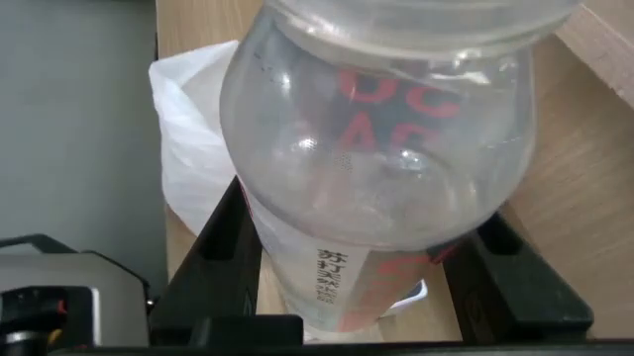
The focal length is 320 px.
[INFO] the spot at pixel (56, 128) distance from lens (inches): 43.6
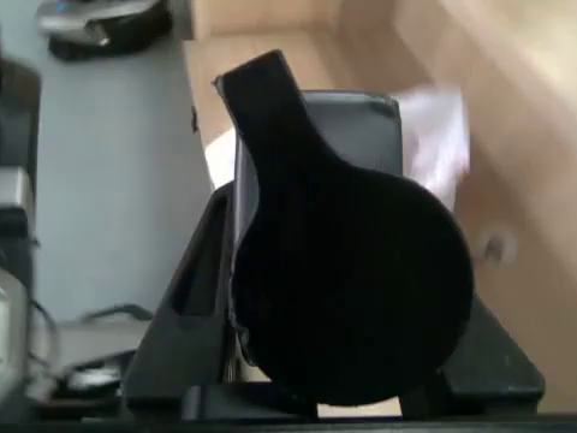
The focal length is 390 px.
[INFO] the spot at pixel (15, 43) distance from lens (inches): 71.1
